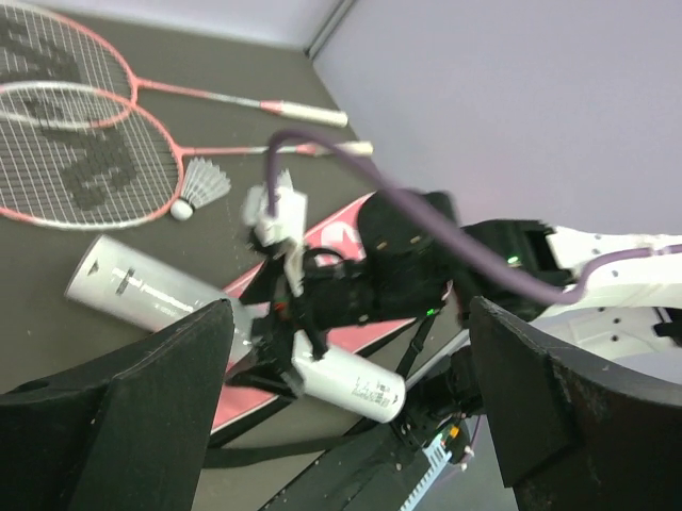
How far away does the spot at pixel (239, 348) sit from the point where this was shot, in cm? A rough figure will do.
~44 cm
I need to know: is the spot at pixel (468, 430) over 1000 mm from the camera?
nope
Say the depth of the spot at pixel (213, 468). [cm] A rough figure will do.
~42 cm
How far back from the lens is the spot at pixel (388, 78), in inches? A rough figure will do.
~35 in
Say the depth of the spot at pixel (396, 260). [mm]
~282 mm
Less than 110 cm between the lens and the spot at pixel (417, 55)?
yep
